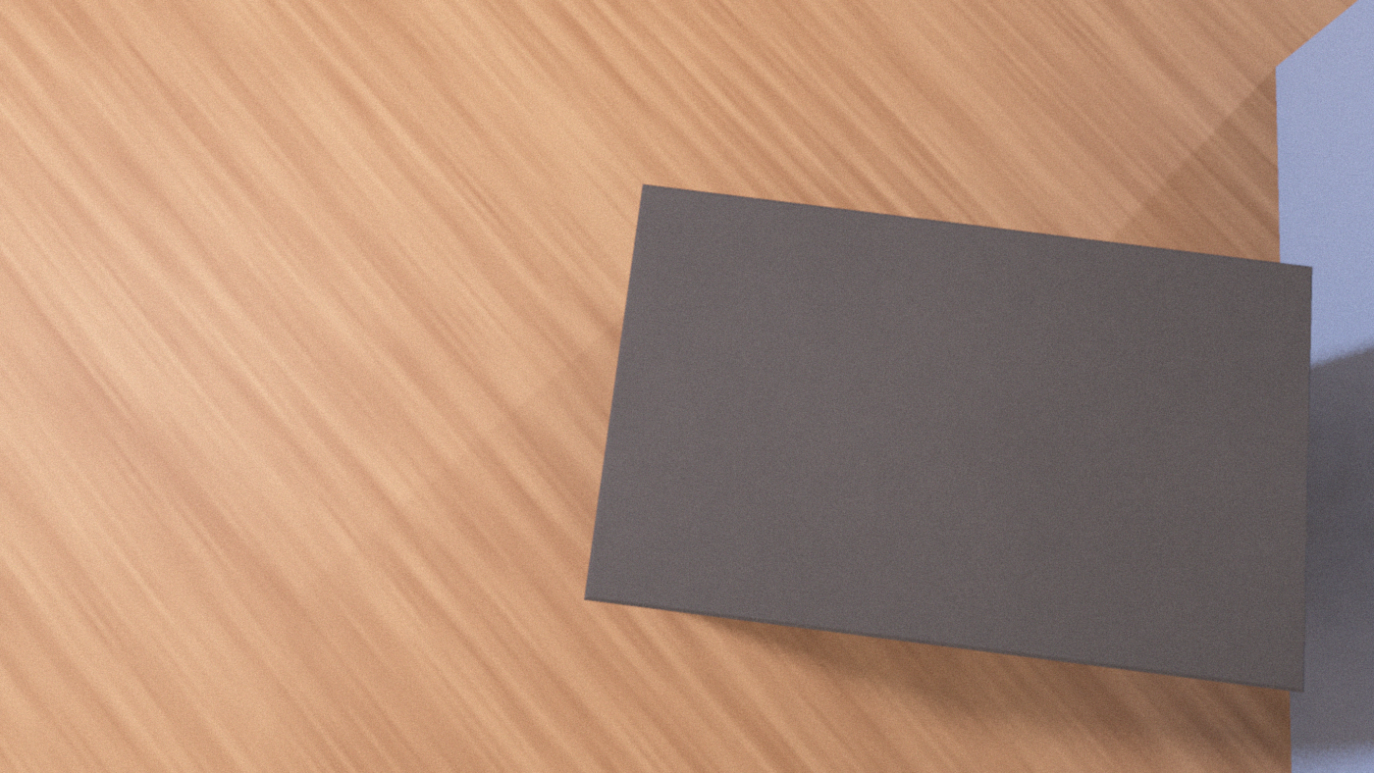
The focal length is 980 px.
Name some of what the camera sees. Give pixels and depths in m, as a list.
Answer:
- box [961,438]: 0.190 m

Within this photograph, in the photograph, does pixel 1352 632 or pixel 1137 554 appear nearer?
pixel 1137 554

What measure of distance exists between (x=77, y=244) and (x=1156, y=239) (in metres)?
0.31

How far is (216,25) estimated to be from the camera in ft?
0.96

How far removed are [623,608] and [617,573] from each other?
0.09 meters

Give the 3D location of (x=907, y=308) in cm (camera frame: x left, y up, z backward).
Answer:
(-4.4, 1.6, -19.4)

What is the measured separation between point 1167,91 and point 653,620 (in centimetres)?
21.8

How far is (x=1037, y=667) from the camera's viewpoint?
0.867ft

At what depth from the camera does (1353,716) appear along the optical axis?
0.782ft

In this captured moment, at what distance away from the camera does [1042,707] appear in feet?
0.86

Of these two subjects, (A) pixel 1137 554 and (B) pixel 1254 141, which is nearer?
(A) pixel 1137 554

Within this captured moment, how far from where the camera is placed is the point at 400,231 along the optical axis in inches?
11.15

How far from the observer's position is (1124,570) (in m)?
0.19

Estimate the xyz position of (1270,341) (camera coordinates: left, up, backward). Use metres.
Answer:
(-0.116, 0.009, -0.194)

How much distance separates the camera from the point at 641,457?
7.44 inches

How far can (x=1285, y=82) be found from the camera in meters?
0.29

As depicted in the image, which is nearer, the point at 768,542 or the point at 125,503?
the point at 768,542

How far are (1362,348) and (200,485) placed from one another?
308 mm
